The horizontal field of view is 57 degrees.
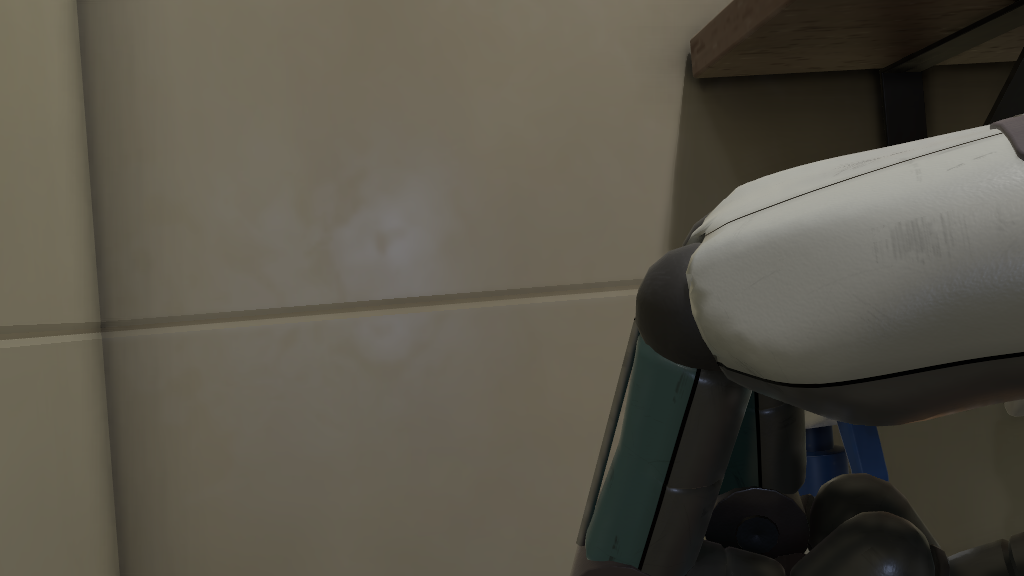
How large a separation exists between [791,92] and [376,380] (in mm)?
276

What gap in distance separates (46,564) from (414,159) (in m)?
0.254

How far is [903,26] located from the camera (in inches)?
17.29

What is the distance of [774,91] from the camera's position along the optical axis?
0.524m

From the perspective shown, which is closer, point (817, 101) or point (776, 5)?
point (776, 5)

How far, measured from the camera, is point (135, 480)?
0.479m

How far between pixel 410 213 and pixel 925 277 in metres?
0.384

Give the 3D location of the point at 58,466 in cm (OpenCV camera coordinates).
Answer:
(-19.4, 7.6, 40.5)

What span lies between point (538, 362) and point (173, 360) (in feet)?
0.616

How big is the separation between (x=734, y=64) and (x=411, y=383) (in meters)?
0.235

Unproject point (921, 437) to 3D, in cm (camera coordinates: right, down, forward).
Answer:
(22.9, 8.3, 52.9)

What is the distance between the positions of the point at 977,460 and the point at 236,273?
419mm

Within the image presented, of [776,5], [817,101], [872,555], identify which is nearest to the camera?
[872,555]

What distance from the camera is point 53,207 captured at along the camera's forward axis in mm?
423

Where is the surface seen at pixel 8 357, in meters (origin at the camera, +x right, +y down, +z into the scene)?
(-0.192, 0.027, 0.362)

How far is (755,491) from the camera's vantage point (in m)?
0.195

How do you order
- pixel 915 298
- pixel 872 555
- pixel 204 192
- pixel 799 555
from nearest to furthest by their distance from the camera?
pixel 915 298 < pixel 872 555 < pixel 799 555 < pixel 204 192

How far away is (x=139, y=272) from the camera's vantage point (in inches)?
18.96

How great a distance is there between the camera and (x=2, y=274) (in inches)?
14.29

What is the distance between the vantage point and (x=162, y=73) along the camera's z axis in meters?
0.485

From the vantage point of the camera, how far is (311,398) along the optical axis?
0.490 m

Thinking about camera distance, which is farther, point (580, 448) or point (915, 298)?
point (580, 448)

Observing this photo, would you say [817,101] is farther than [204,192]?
Yes
